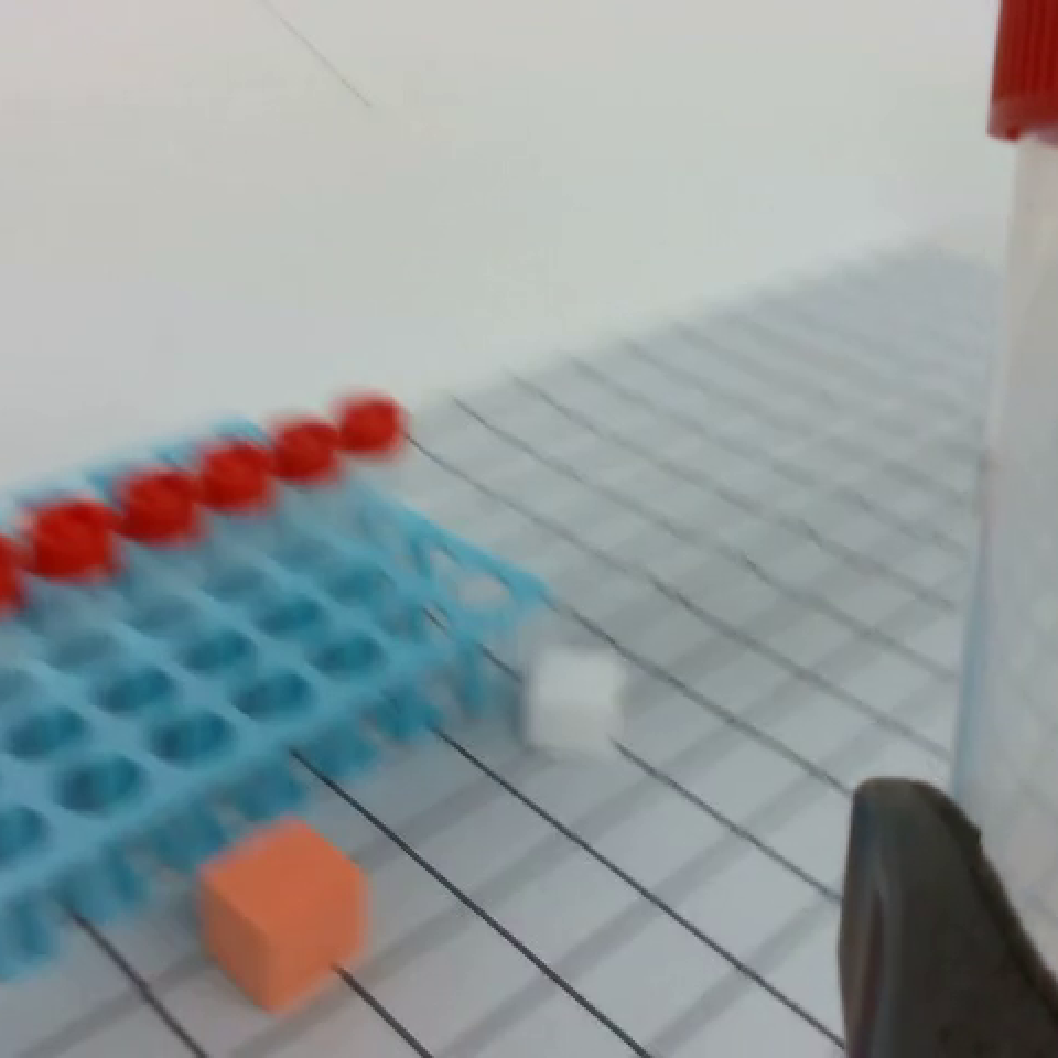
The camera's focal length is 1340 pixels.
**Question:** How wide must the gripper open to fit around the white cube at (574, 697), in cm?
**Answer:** 4.0 cm

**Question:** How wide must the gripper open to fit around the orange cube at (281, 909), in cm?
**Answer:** 5.0 cm

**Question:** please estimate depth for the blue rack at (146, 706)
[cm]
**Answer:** 46.9 cm

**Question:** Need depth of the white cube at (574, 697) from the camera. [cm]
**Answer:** 51.6 cm

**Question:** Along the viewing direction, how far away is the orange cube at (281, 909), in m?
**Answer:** 0.396 m

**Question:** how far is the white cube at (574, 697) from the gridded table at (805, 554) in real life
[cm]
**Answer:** 21.3 cm

